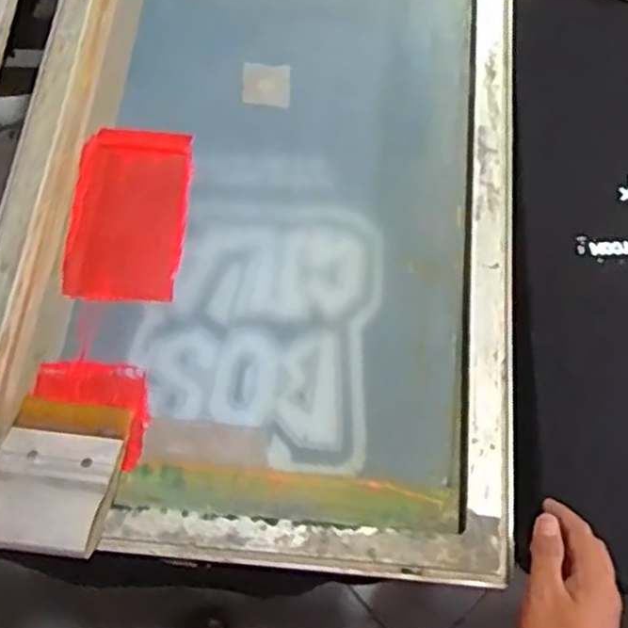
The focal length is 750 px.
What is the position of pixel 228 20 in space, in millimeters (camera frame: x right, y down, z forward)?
(-90, -309, 783)

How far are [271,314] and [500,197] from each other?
0.757ft

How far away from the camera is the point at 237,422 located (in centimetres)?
64.2

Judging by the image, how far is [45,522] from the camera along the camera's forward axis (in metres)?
0.563

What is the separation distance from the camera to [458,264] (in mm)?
662

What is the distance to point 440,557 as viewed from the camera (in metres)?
0.571

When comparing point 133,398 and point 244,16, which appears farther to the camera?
point 244,16

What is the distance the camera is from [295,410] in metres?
0.640

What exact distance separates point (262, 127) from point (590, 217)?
32.9 centimetres

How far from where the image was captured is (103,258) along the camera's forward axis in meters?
0.690

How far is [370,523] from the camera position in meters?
0.594

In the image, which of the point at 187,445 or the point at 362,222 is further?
the point at 362,222

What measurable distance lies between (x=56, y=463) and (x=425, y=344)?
0.315 metres

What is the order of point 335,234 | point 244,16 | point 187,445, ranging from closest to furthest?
point 187,445 → point 335,234 → point 244,16

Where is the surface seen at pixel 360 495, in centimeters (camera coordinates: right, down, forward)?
(3.7, 14.4, 60.4)

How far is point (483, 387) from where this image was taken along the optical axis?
0.611 metres

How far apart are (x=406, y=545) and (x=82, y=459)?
0.260 metres

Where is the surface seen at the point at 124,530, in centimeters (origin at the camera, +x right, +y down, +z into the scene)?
(-14.5, 16.5, 58.6)

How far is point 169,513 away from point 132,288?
0.206 metres

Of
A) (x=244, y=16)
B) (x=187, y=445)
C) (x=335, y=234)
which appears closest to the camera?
(x=187, y=445)

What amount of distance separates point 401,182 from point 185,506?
13.65 inches

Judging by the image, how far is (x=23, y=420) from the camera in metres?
0.624

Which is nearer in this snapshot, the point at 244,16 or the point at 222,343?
the point at 222,343
